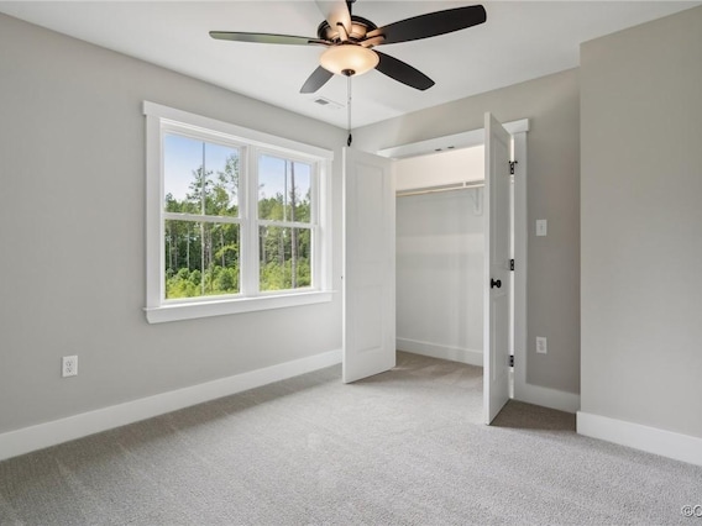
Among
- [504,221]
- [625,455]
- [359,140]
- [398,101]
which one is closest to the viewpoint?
[625,455]

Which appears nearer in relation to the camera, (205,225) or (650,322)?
(650,322)

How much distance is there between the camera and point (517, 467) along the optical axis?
2.24m

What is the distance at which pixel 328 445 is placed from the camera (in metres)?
2.52

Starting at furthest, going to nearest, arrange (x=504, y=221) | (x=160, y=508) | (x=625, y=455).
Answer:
(x=504, y=221)
(x=625, y=455)
(x=160, y=508)

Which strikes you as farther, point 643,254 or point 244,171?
point 244,171

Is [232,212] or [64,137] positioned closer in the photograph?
[64,137]

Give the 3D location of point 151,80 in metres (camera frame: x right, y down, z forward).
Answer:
(-1.44, -1.31, 3.02)

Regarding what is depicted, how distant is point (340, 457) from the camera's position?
2366 mm

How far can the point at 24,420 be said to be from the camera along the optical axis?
2.49m

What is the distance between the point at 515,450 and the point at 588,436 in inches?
22.4

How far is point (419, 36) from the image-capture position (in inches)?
79.2

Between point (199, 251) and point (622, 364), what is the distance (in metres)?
3.14

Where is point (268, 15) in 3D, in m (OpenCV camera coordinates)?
(-0.47, -1.42, 2.39)

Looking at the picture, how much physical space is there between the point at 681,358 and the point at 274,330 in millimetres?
3009

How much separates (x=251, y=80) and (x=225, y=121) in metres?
0.41

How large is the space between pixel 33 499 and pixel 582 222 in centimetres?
340

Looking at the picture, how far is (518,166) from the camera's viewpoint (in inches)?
129

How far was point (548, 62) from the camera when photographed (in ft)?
9.65

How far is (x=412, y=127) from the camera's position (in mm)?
4085

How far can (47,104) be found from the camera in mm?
2563

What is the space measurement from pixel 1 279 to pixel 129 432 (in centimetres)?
119

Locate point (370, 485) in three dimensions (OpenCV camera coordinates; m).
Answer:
(0.10, 1.12, 2.08)
